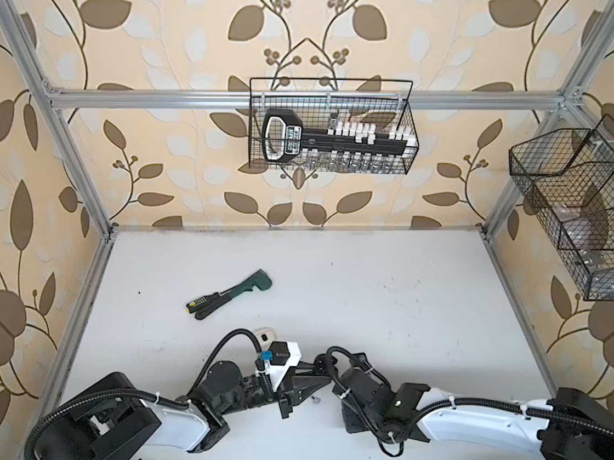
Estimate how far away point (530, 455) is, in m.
0.471
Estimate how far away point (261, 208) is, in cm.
121.2
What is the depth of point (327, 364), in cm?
69.5
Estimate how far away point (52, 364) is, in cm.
99.9
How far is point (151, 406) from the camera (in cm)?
52.2
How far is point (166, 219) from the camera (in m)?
1.237
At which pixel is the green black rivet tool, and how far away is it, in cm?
(260, 281), 108.6 cm
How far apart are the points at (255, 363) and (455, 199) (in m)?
0.851
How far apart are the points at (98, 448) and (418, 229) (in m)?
1.067
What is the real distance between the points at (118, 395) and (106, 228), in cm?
86.3
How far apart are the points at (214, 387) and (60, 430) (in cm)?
23.2
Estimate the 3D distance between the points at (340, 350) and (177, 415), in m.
0.324
